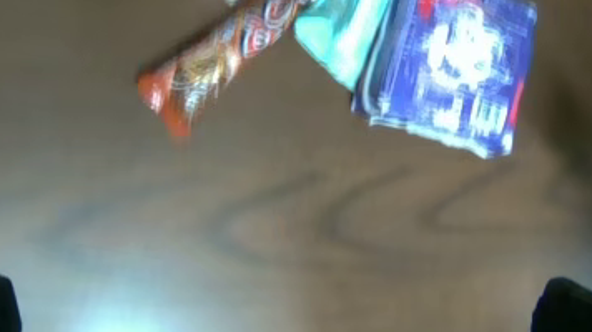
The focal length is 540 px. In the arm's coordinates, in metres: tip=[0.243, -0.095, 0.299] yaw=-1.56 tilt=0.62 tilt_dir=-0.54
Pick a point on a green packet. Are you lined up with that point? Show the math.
Green packet: at (335, 27)
Going straight down, the gripper lands at: (122, 187)
Offset right in the picture ≈ 0.149 m
Offset up in the picture ≈ 0.120 m
Picture right, in the arm's axes = (cos(yaw), sin(yaw)) = (cos(-1.56), sin(-1.56)) = (0.011, -1.000)
Picture up, in the arm's axes = (-sin(yaw), cos(yaw)) = (1.000, 0.011)
Move = offset right × picture right + offset up × picture up = 0.149 × (0.011, -1.000) + 0.120 × (1.000, 0.011) = (0.122, -0.148) m
Target = tip + move = (0.243, -0.095) + (0.122, -0.148) = (0.365, -0.243) m
Length of the move = √(0.122² + (-0.148)²) = 0.192 m
Lined up (within 0.02 m)? 0.192 ≥ 0.02, so no
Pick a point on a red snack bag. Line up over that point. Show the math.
Red snack bag: at (180, 85)
Going straight down, the gripper lands at: (122, 187)
Offset right in the picture ≈ 0.037 m
Offset up in the picture ≈ 0.073 m
Picture right, in the arm's axes = (cos(yaw), sin(yaw)) = (cos(-1.56), sin(-1.56)) = (0.011, -1.000)
Picture up, in the arm's axes = (-sin(yaw), cos(yaw)) = (1.000, 0.011)
Move = offset right × picture right + offset up × picture up = 0.037 × (0.011, -1.000) + 0.073 × (1.000, 0.011) = (0.073, -0.036) m
Target = tip + move = (0.243, -0.095) + (0.073, -0.036) = (0.316, -0.131) m
Length of the move = √(0.073² + (-0.036)²) = 0.081 m
Lined up to begin with (within 0.02 m)? 0.081 ≥ 0.02, so no
